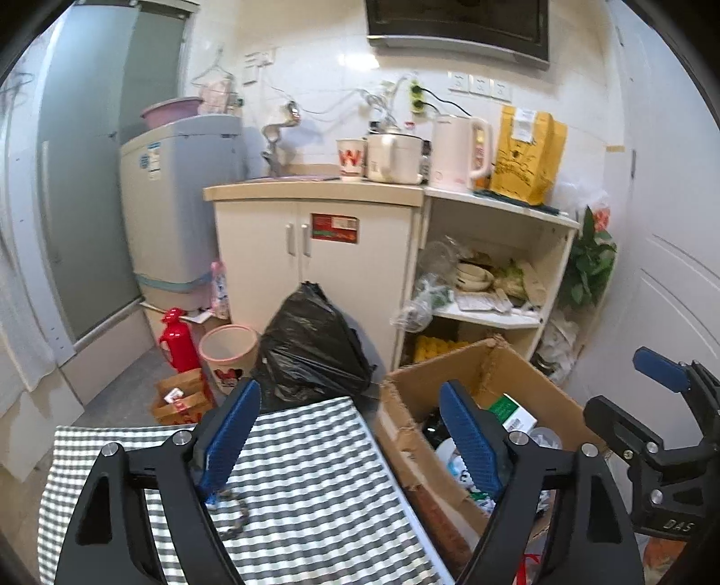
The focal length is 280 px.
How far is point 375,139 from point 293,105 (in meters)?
0.49

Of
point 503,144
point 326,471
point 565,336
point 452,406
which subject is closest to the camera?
point 452,406

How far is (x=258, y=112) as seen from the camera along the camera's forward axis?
3.400 feet

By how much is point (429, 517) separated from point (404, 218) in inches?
26.45

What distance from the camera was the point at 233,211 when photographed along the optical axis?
85.7 centimetres

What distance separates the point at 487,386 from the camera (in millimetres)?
442

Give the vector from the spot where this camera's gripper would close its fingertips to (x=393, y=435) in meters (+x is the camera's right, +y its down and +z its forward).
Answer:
(0.056, 0.125, 0.191)

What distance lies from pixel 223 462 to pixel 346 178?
79.7cm

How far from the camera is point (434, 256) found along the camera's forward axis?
880mm

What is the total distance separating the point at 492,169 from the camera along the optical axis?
0.76m

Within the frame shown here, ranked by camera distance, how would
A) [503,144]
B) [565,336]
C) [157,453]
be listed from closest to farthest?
[157,453], [503,144], [565,336]

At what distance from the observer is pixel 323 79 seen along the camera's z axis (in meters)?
0.89

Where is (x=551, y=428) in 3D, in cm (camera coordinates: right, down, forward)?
(30.9, 18.2, 31.1)

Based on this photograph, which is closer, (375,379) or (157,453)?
(157,453)

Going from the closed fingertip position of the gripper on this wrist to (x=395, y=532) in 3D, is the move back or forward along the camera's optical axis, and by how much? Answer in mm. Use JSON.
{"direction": "forward", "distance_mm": 104}

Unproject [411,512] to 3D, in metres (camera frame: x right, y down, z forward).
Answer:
(0.074, 0.242, 0.259)

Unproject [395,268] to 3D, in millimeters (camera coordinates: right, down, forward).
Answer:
(134, -116, 785)

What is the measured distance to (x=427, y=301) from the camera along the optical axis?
2.529 feet

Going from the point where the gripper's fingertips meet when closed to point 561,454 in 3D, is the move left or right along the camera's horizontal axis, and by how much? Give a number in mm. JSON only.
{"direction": "right", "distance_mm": 66}

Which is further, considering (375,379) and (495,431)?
(375,379)

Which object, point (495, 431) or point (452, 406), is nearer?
point (495, 431)

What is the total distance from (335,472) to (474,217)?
1036 millimetres

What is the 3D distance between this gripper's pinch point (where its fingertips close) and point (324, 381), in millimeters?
730

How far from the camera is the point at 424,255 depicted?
875 mm

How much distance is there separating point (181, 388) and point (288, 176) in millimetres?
980

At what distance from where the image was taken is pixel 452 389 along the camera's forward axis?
0.335ft

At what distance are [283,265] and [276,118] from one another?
637mm
